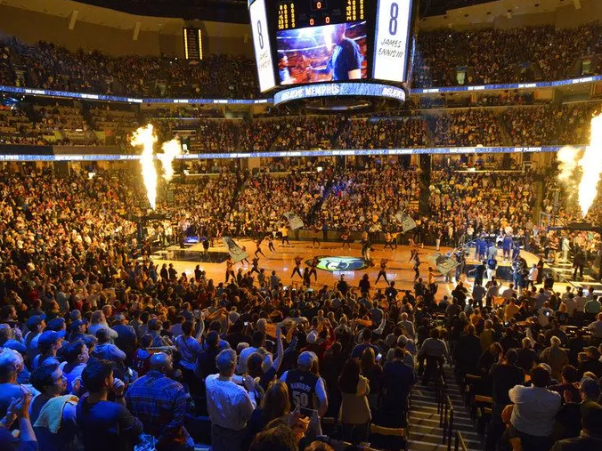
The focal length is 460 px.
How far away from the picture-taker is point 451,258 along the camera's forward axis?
1842 centimetres

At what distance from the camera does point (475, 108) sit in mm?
33869

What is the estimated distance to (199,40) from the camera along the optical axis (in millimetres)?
34191

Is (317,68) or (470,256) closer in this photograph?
(317,68)

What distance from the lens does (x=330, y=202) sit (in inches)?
1201

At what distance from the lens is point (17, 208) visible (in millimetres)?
22974

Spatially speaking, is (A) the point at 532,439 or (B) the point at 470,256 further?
(B) the point at 470,256

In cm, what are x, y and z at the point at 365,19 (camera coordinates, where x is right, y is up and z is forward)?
(225, 717, 1617)

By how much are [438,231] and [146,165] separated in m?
20.9

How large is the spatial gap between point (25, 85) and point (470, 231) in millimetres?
27521

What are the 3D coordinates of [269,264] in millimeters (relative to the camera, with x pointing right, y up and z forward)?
(-1565, -1956, 22811)

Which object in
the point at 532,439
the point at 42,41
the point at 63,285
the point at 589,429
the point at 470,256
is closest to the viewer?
the point at 589,429

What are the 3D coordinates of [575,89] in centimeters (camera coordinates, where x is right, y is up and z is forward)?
(1891, 936, 3174)

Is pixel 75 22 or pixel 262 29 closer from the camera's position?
pixel 262 29

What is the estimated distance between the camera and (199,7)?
36.0 m

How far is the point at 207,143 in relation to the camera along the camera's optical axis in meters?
35.2

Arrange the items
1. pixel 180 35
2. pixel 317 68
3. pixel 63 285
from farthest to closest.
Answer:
pixel 180 35 > pixel 317 68 > pixel 63 285

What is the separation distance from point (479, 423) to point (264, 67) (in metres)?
15.5

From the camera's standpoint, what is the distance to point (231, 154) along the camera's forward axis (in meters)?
34.0

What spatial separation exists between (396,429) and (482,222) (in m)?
23.0

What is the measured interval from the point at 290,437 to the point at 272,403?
143 centimetres

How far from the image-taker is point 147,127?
3321 centimetres

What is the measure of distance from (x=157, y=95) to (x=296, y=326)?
104ft
